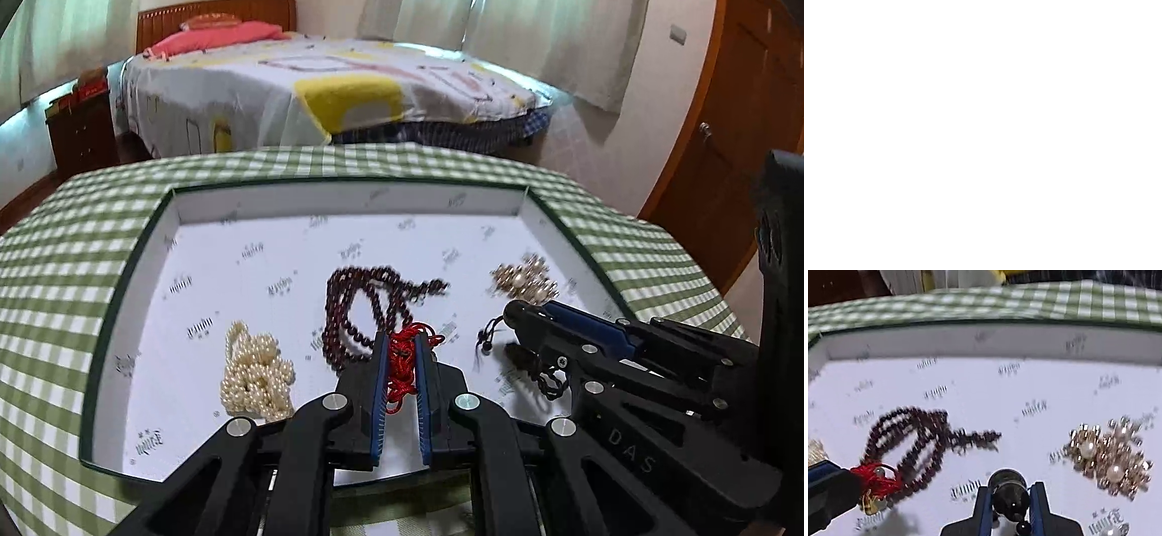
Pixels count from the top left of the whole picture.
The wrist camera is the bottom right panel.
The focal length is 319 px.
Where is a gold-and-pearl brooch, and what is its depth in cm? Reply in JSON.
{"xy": [1112, 457], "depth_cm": 16.2}
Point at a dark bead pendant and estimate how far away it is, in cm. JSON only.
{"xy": [1009, 503], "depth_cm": 12.5}
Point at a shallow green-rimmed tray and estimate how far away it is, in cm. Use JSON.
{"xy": [1035, 407], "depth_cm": 21.1}
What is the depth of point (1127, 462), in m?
0.159
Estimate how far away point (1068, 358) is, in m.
0.242
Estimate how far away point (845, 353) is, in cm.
28.4
